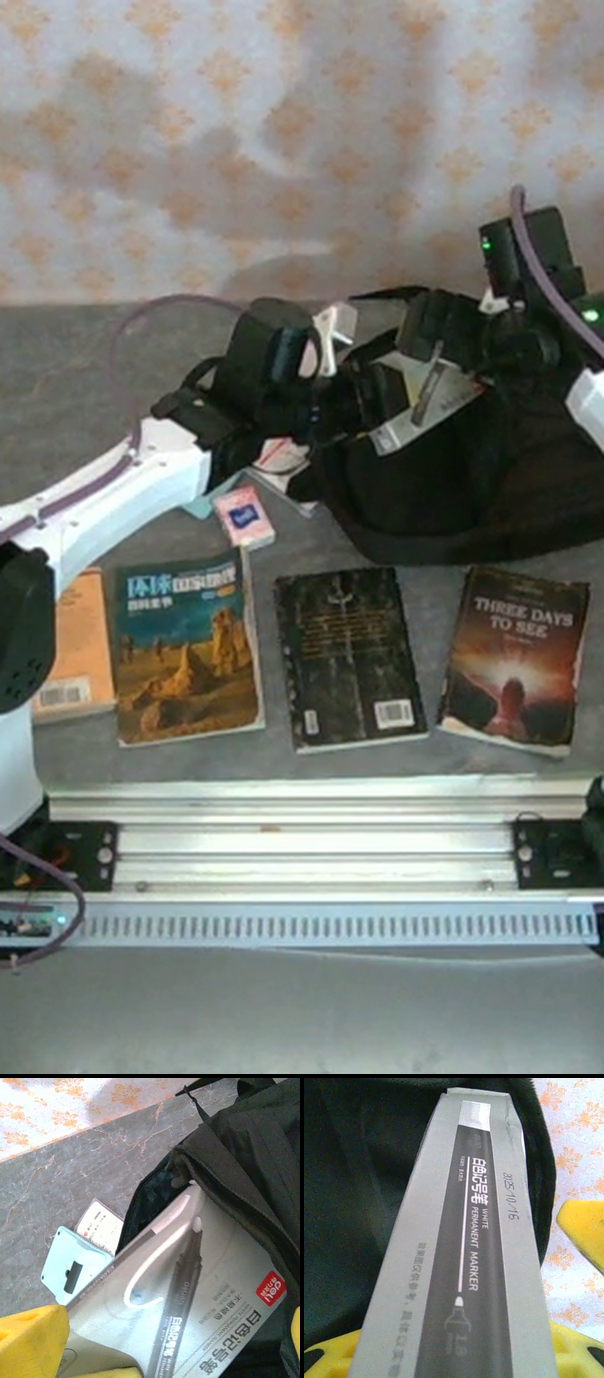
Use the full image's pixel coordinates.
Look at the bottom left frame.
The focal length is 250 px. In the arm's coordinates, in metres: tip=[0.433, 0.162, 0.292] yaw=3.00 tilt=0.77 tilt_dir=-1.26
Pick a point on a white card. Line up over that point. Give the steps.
White card: pixel (100, 1227)
Spot straight below the gripper: (210, 1307)
Offset right in the image ≈ -0.264 m
Offset up in the image ≈ 0.108 m
Image right, in the arm's axes = (cos(yaw), sin(yaw)) = (cos(3.00), sin(3.00)) = (-0.990, 0.141)
Image up, in the arm's axes = (-sin(yaw), cos(yaw)) = (-0.141, -0.990)
Move = offset right × image right + offset up × image up = -0.264 × (-0.990, 0.141) + 0.108 × (-0.141, -0.990) = (0.246, -0.144) m
Target = tip + move = (0.433, 0.162) + (0.246, -0.144) = (0.679, 0.018) m
Length of the move = √(0.246² + (-0.144)²) = 0.285 m
Lined up before the move (within 0.02 m)? 0.285 ≥ 0.02, so no
